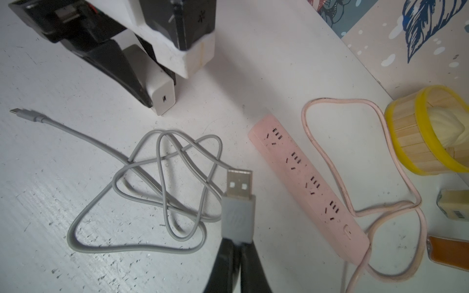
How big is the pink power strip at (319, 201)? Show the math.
Actual size ≈ 22.7 cm
Edges: (258, 122), (362, 257)
Apparent size = √((362 - 258)² + (257 - 122)²) = 170 px
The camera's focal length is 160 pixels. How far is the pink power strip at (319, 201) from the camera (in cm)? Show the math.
Distance from the camera = focal length · actual size / apparent size = 160 · 22.7 / 170 = 21.4 cm
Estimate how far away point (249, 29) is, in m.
0.312
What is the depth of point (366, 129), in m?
0.333
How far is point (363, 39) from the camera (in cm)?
39.8
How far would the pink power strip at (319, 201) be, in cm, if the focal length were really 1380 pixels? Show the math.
Distance from the camera = focal length · actual size / apparent size = 1380 · 22.7 / 170 = 184.3 cm
